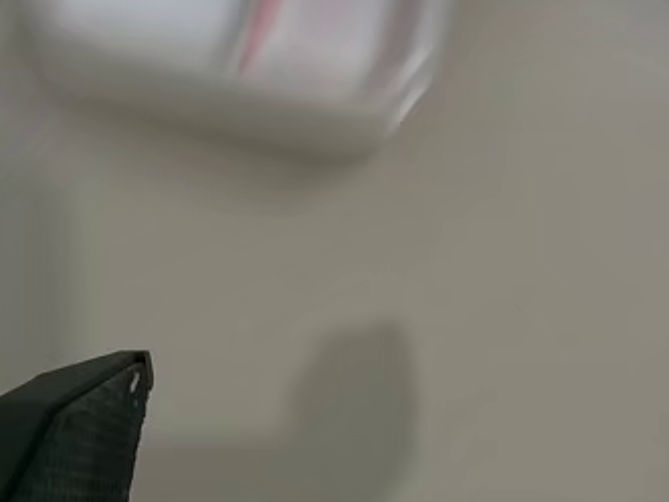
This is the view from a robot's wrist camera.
Along the camera's viewing axis, point [449, 484] is 16.0cm out.
Along the camera's viewing axis, point [427, 426] is 16.5cm out.
Along the camera's viewing axis, point [57, 215] is 17.7cm out.
Along the camera's viewing axis, point [354, 73] is 19.1cm out.
